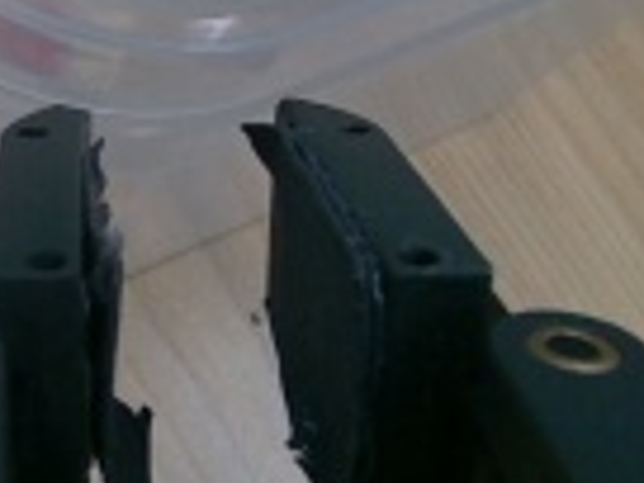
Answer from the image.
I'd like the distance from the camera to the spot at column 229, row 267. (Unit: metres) The depth is 0.217 metres.
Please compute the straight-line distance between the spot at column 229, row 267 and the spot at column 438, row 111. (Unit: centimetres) Around 6.5 centimetres.
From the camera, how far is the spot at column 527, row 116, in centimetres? Close to 26.4 centimetres.
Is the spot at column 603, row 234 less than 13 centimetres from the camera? no
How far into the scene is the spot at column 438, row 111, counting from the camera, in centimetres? It's roughly 24.6 centimetres from the lens.
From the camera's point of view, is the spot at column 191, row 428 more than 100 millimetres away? yes
